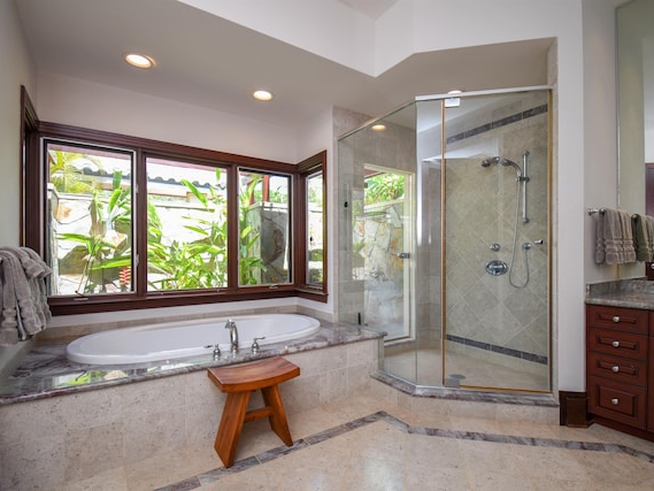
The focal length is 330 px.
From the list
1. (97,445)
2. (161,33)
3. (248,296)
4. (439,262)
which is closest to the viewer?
(97,445)

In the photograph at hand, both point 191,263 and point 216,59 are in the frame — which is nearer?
point 216,59

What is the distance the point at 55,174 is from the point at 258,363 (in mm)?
2197

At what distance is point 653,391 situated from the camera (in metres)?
1.88

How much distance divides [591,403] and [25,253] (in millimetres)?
3368

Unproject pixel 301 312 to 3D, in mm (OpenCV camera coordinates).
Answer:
(-274, 723, 3595)

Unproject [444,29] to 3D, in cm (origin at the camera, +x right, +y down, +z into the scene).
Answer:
(81, -149, 229)

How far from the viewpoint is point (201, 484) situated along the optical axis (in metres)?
1.65

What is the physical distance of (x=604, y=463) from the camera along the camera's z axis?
176 cm

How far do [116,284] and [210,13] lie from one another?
2.20m

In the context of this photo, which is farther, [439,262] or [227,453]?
[439,262]

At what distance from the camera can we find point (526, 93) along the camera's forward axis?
2.33 m

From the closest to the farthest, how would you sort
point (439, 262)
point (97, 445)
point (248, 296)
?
point (97, 445)
point (439, 262)
point (248, 296)

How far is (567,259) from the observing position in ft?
7.03

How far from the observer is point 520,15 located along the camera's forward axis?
219 centimetres

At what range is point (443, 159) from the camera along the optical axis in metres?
2.77

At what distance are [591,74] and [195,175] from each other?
322cm

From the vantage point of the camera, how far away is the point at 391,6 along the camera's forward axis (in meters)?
2.49

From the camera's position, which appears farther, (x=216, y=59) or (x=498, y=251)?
(x=498, y=251)

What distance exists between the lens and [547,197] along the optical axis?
2.35 m

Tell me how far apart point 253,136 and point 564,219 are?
2821 mm

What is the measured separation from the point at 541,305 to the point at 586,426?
0.83 metres

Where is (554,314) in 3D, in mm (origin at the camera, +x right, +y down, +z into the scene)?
(1522, 462, 2213)
